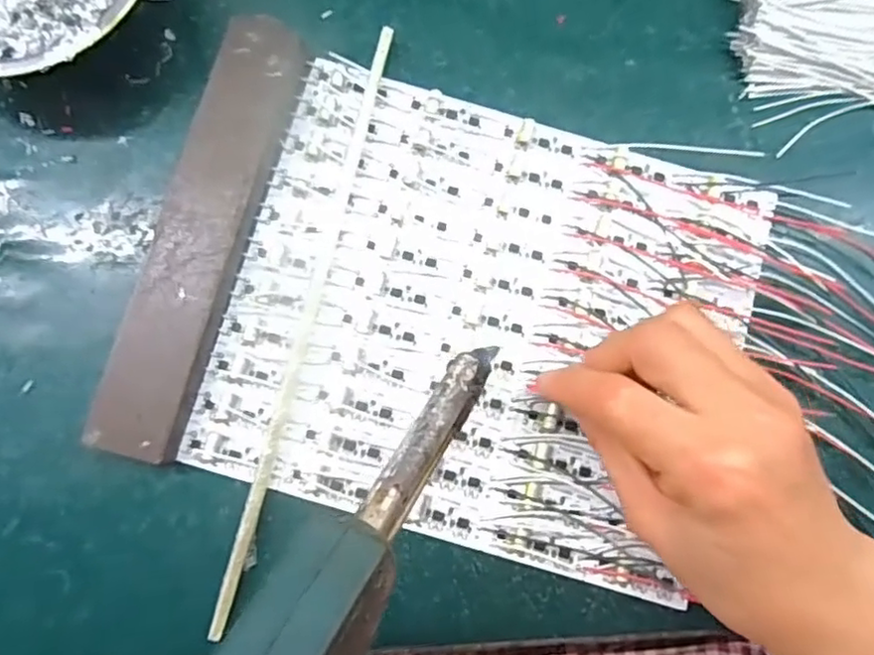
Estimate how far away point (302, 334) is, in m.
0.275
